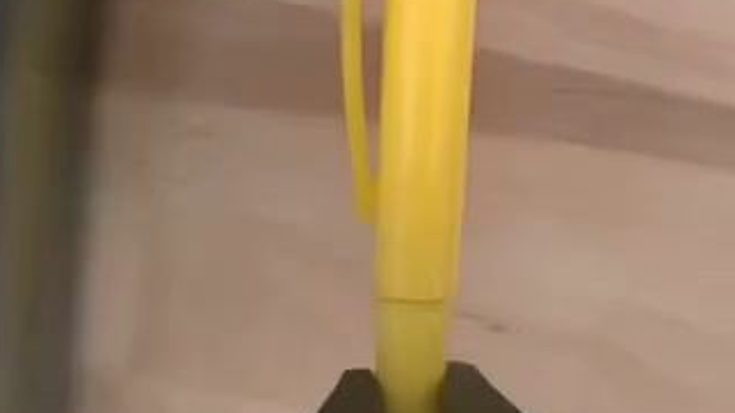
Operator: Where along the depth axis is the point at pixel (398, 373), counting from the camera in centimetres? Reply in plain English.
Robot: Approximately 10 cm.
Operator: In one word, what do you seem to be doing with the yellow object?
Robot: Grasping
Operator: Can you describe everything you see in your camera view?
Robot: A yellow pen or marker with a side clip runs down the middle of the view, with its lower end between my two dark gripper fingers. Behind it is a light surface with wood grain and a darker brown band across it. A blurry dark vertical shape runs along the left edge.
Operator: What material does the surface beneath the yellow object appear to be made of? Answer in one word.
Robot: Wood
